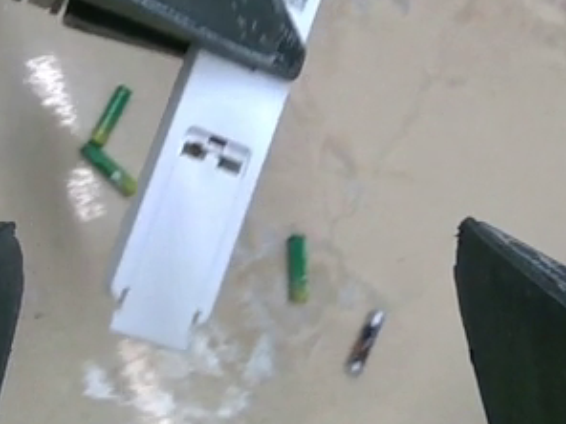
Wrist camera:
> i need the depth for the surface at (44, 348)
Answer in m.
~0.435 meters
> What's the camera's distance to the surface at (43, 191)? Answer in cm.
~45.6 centimeters
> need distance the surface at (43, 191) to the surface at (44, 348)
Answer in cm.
~9.4 centimeters
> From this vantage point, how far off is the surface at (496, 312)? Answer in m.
~0.127 meters
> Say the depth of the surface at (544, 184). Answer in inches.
~23.1 inches
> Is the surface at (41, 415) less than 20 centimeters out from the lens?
Nope
